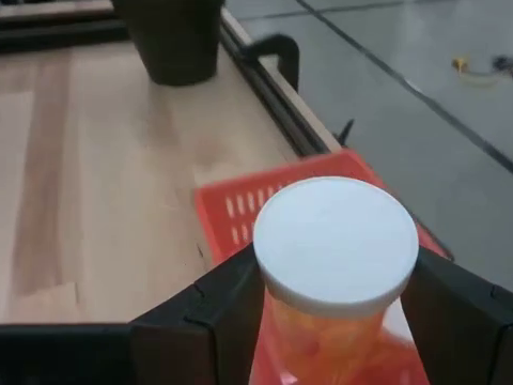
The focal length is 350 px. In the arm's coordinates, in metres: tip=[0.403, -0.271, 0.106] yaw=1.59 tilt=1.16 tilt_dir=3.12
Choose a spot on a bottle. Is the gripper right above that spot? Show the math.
Bottle: at (336, 262)
Spot straight below the gripper: (331, 253)
Error right in the picture ≈ -0.002 m
Error up in the picture ≈ -0.013 m
Picture right, in the arm's axes = (cos(yaw), sin(yaw)) = (cos(1.59), sin(1.59)) = (-0.019, 1.000)
Picture up, in the arm's axes = (-sin(yaw), cos(yaw)) = (-1.000, -0.019)
Move = error right · picture right + error up · picture up = -0.002 · (-0.019, 1.000) + (-0.013) · (-1.000, -0.019) = (0.013, -0.002) m
Target = tip + move = (0.403, -0.271) + (0.013, -0.002) = (0.416, -0.273) m
Distance to move = √(0.013² + (-0.002)²) = 0.013 m
Lined up (within 0.02 m)? 0.013 < 0.02, so yes
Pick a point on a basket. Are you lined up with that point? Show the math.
Basket: at (235, 209)
Spot straight below the gripper: (331, 253)
Error right in the picture ≈ -0.044 m
Error up in the picture ≈ 0.090 m
Picture right, in the arm's axes = (cos(yaw), sin(yaw)) = (cos(1.59), sin(1.59)) = (-0.019, 1.000)
Picture up, in the arm's axes = (-sin(yaw), cos(yaw)) = (-1.000, -0.019)
Move = error right · picture right + error up · picture up = -0.044 · (-0.019, 1.000) + 0.090 · (-1.000, -0.019) = (-0.089, -0.046) m
Target = tip + move = (0.403, -0.271) + (-0.089, -0.046) = (0.314, -0.317) m
Distance to move = √((-0.089)² + (-0.046)²) = 0.100 m
Lined up (within 0.02 m)? 0.100 ≥ 0.02, so no
